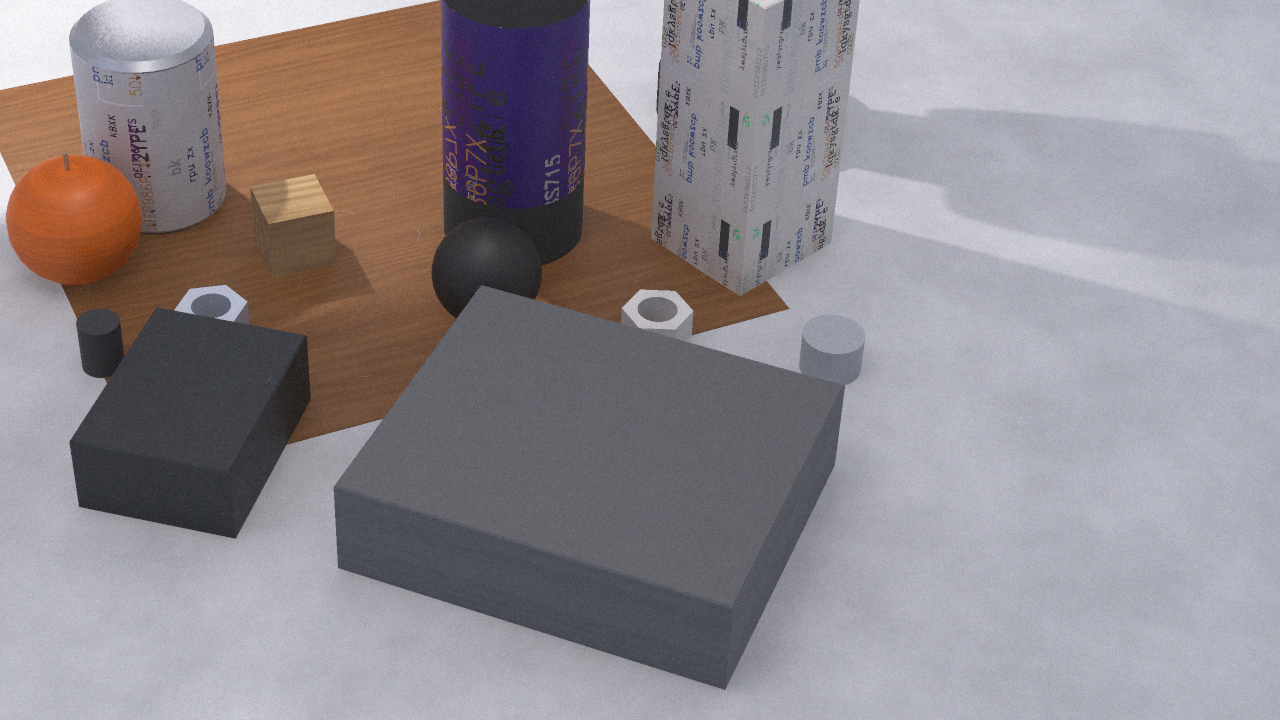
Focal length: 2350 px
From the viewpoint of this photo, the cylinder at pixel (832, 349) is 1187 mm away.
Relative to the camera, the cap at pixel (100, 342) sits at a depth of 1164 mm.
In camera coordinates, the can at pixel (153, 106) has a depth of 1215 mm.
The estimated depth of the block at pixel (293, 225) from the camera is 1231 mm.
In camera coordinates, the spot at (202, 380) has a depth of 1115 mm.
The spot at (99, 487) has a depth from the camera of 1093 mm.
